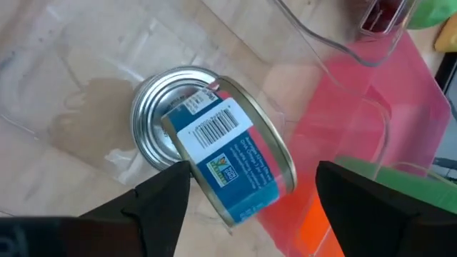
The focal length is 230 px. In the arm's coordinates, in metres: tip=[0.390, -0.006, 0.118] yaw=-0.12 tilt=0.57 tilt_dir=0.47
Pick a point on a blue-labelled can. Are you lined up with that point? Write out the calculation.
Blue-labelled can: pixel (230, 158)
Going straight down, the gripper lands at: (251, 169)
Offset right in the picture: about -0.011 m
Offset up in the picture: about 0.006 m
Picture right, in the arm's axes = (cos(yaw), sin(yaw)) = (cos(-0.12), sin(-0.12)) = (0.993, -0.120)
Picture up, in the arm's axes = (-sin(yaw), cos(yaw)) = (0.120, 0.993)
Move = offset right * picture right + offset up * picture up = -0.011 * (0.993, -0.120) + 0.006 * (0.120, 0.993) = (-0.010, 0.007) m
Goal = tip + move = (0.390, -0.006) + (-0.010, 0.007) = (0.380, 0.001) m
Length of the move = sqrt((-0.010)^2 + 0.007^2) = 0.012 m
Lined up (within 0.02 m)? 0.012 < 0.02, so yes
